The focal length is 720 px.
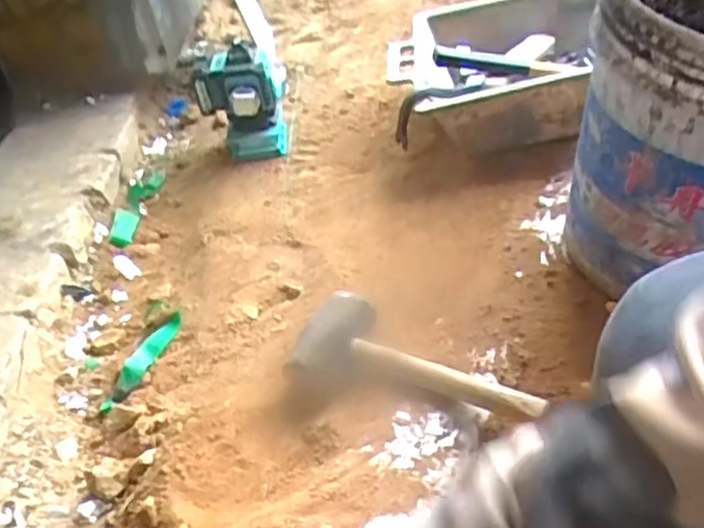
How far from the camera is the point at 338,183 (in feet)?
3.783

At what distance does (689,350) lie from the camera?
0.215 m

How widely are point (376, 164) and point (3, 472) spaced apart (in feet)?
2.274

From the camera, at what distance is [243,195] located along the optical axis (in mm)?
1148

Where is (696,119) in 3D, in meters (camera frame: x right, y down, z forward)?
(0.308, -0.129, 0.639)

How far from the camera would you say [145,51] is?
1307 millimetres

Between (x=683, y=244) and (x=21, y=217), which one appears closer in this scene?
(x=683, y=244)

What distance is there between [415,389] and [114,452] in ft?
1.128

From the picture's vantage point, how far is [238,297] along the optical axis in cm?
95.9

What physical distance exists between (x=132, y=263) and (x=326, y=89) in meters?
0.550

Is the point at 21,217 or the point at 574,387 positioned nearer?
the point at 574,387

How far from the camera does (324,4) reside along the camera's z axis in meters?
1.765

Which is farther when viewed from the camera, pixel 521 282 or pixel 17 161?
pixel 17 161

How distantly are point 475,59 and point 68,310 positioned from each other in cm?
70.7

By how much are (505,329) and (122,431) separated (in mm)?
455

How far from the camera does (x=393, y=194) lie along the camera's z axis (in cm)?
109.5

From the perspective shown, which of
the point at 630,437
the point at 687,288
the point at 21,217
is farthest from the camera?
the point at 21,217

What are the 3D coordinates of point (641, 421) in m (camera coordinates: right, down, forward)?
(0.091, 0.050, 0.226)

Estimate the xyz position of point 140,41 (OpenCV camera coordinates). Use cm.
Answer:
(-38.3, -40.3, 129.6)

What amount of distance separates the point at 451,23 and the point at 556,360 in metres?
0.892

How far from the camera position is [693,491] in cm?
20.5

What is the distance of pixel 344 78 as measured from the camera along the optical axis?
1.423 m

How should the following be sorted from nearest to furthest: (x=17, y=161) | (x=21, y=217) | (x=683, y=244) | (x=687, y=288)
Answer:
1. (x=687, y=288)
2. (x=683, y=244)
3. (x=21, y=217)
4. (x=17, y=161)
